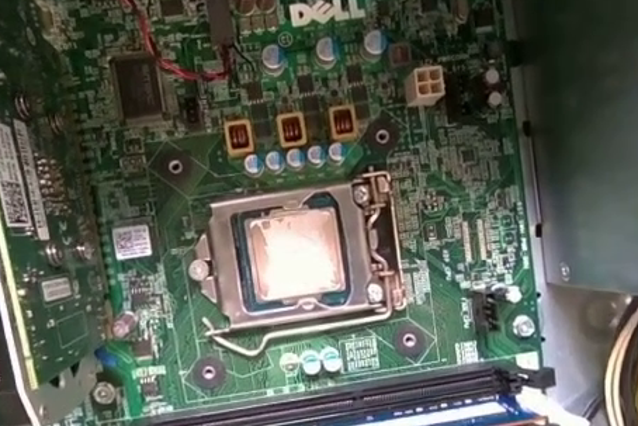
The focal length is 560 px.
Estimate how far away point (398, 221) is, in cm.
20.2
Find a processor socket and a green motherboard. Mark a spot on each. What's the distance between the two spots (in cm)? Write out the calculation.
Processor socket: pixel (300, 255), depth ≈ 19.7 cm
Green motherboard: pixel (332, 134), depth ≈ 19.2 cm
Gap in the image plane ≈ 4.3 cm
Depth gap = 19.7 − 19.2 = 0.5 cm
Distance = √(gap in the image plane² + depth gap²) = √(4.3² + 0.5²) = 4.3 cm
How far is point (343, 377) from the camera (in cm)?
20.6
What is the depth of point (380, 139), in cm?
19.9
